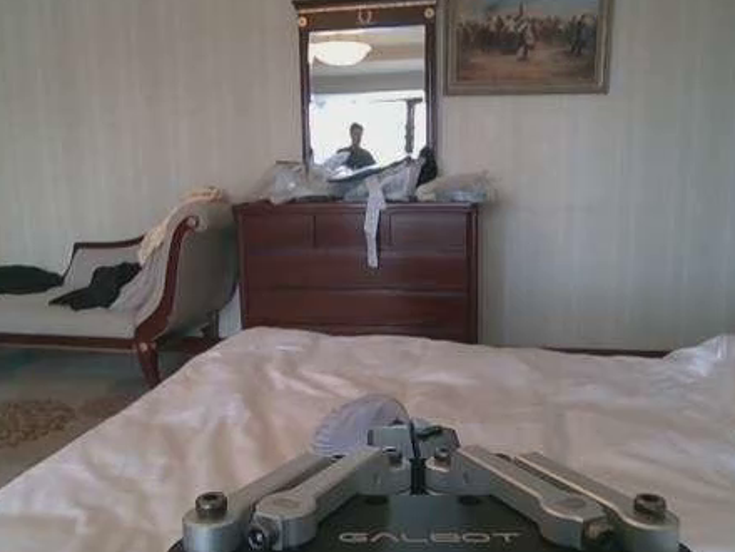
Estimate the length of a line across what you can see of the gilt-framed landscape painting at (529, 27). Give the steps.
Real size ≈ 79.6 cm
Opposite edges: (445, 27), (608, 27)
Size in pixels = 608 - 445 = 163 px
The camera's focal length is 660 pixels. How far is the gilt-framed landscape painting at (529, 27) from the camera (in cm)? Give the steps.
Distance from the camera = focal length * real size / size in pixels = 660 * 79.6 / 163 = 322.3 cm
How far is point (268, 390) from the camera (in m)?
1.28
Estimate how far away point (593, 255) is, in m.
3.37
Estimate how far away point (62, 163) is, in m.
3.86
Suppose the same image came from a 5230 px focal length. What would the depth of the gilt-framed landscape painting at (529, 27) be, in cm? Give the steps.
Distance from the camera = focal length * real size / size in pixels = 5230 * 79.6 / 163 = 2554.0 cm
